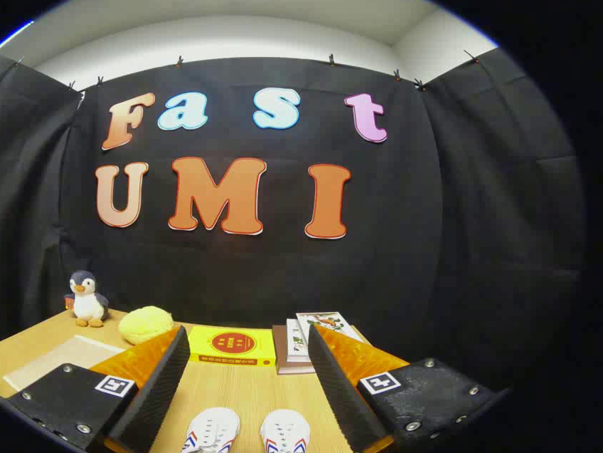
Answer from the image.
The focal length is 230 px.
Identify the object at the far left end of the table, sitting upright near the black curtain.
a penguin plush toy

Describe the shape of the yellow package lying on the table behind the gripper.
rectangular box

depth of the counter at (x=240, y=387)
407mm

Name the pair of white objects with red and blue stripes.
shoes

